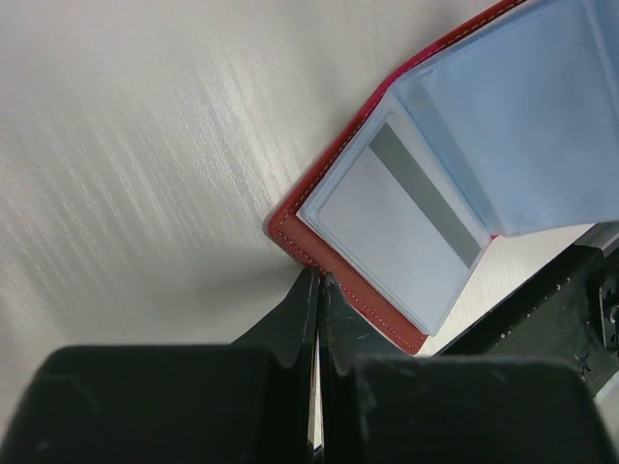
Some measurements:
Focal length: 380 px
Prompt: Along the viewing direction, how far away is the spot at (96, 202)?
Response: approximately 113 mm

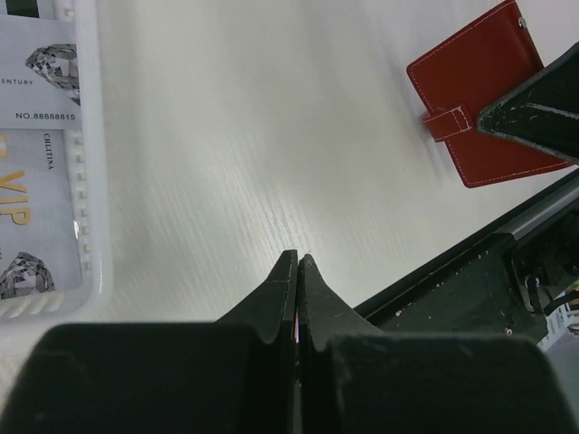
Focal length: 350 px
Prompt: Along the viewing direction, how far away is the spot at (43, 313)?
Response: approximately 180 mm

